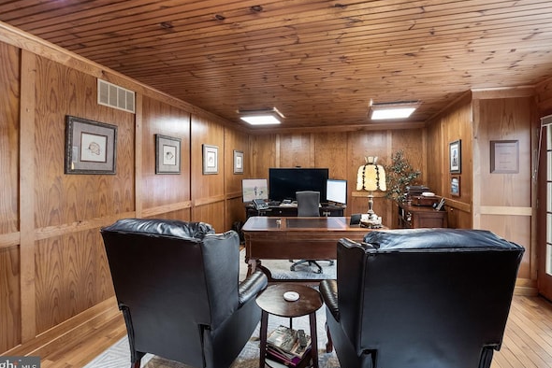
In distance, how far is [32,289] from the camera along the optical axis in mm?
2046

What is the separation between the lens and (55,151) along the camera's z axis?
2199 mm

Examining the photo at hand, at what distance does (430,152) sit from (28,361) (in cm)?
616

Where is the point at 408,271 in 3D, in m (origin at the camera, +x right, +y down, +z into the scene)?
(0.64, 0.42, 1.27)

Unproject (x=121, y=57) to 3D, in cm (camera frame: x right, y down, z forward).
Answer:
(-145, -119, 239)

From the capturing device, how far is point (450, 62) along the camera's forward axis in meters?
2.51

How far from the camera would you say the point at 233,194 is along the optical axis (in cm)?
565

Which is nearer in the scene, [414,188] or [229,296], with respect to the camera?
[229,296]

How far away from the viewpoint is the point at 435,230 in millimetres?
1334

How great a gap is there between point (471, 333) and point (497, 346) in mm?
194

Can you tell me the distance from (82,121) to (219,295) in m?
2.10

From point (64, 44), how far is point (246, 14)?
163cm

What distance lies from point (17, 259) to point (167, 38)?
6.73 feet

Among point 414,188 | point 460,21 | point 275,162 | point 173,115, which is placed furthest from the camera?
point 275,162

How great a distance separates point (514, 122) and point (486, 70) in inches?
39.3

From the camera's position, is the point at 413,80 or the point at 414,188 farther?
the point at 414,188

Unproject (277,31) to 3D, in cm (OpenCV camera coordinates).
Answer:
(1, -117, 194)

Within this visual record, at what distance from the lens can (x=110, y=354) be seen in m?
2.13

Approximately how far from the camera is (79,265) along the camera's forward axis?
2.43m

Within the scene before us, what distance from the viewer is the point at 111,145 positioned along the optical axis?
2.68 meters

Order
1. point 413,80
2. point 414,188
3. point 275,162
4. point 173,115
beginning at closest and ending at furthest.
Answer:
point 413,80
point 173,115
point 414,188
point 275,162

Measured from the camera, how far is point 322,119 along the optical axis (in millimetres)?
5235
